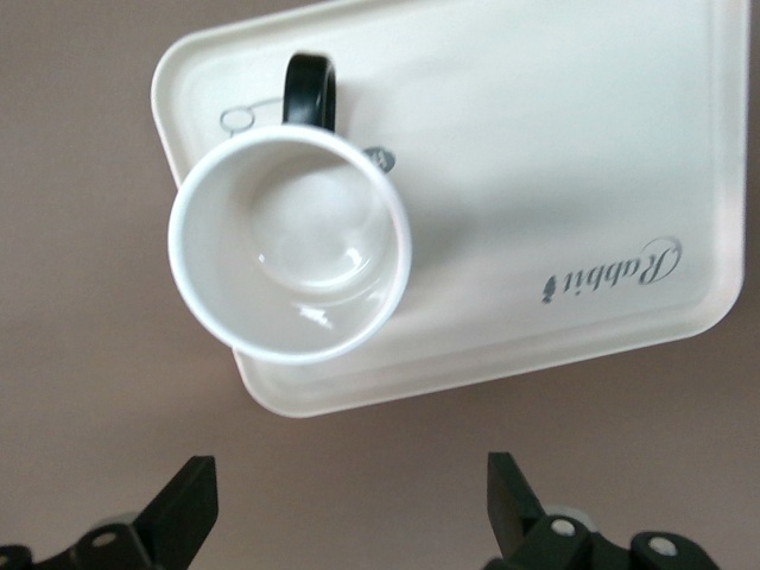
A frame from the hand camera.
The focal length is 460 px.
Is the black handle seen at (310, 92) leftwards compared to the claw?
Yes

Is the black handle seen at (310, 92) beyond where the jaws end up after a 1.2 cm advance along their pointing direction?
Yes

